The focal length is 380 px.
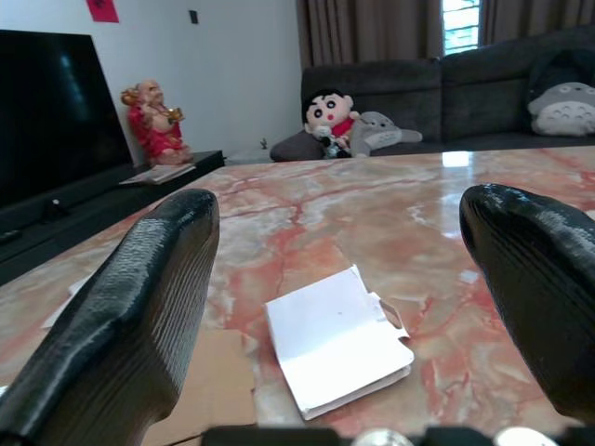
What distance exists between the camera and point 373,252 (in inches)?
17.61

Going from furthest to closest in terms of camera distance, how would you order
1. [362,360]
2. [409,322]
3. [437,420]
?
1. [409,322]
2. [362,360]
3. [437,420]

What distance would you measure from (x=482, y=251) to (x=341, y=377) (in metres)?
0.203

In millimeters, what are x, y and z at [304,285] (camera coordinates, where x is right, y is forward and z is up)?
(11, 404, -75)

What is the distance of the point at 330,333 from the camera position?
0.299m

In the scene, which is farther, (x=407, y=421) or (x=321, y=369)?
(x=321, y=369)

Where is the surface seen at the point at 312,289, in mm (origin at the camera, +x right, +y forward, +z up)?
(16, 318, -62)

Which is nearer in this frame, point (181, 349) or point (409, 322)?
point (181, 349)

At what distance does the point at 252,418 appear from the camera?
0.254 metres

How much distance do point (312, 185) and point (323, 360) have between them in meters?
0.479

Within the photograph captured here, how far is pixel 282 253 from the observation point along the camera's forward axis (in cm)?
48.2

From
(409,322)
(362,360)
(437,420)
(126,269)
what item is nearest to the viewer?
(126,269)

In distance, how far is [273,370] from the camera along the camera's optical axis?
0.298 meters

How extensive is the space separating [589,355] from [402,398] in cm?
21.9

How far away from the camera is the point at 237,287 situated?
421 millimetres

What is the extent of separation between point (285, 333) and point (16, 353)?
11.06 inches

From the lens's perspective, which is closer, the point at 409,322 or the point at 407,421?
the point at 407,421

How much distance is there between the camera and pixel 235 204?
27.34 inches

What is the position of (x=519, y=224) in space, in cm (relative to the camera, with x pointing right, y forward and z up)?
(4.6, 7.6, -0.2)

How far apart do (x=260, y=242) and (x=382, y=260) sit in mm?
178

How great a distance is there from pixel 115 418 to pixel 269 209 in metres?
0.580

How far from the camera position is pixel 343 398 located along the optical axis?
0.834ft

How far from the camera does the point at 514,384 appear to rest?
252mm
